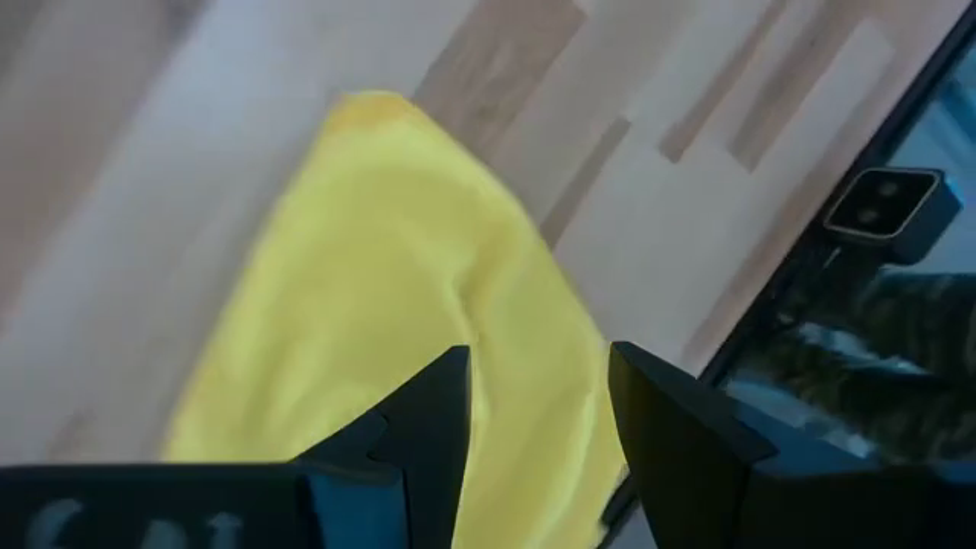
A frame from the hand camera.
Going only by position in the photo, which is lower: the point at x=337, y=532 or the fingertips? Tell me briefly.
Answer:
In the photo, the point at x=337, y=532 appears lower than the fingertips.
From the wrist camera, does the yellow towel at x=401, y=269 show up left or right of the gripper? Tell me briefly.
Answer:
Left for the yellow towel at x=401, y=269.
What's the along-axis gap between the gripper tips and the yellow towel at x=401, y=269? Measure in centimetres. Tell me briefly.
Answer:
I'd say 12.9 cm.
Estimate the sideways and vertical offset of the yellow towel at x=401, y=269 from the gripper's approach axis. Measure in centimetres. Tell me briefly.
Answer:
It's 5.4 cm left and 2.1 cm down.
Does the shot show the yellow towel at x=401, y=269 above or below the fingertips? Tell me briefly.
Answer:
The yellow towel at x=401, y=269 appears above the fingertips in the shot.
